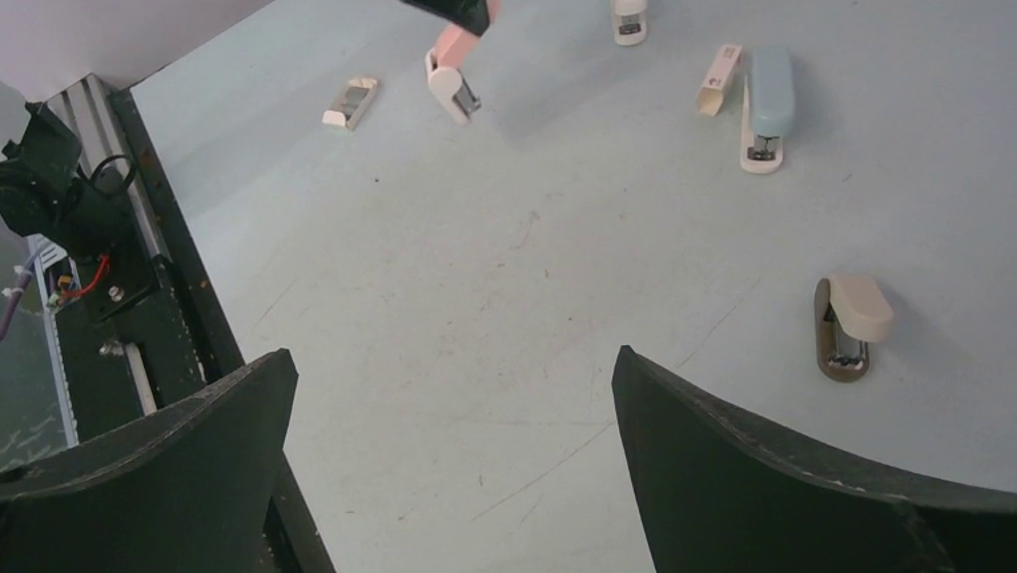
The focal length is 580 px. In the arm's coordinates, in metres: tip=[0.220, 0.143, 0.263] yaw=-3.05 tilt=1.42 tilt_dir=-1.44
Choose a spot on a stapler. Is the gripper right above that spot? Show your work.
Stapler: pixel (768, 89)
Where the gripper would land: (546, 521)
Gap right in the picture ~ 0.192 m
Gap up in the picture ~ 0.284 m
Picture right, in the arm's axes = (cos(yaw), sin(yaw)) = (cos(-3.05), sin(-3.05)) = (-0.996, -0.091)
Picture up, in the arm's axes = (-sin(yaw), cos(yaw)) = (0.091, -0.996)
Move = gap right * picture right + gap up * picture up = 0.192 * (-0.996, -0.091) + 0.284 * (0.091, -0.996) = (-0.165, -0.300) m
Goal = tip + move = (0.220, 0.143) + (-0.165, -0.300) = (0.055, -0.157) m
Length of the move = sqrt((-0.165)**2 + (-0.300)**2) = 0.342 m
Lined up (within 0.02 m)? 0.342 >= 0.02, so no
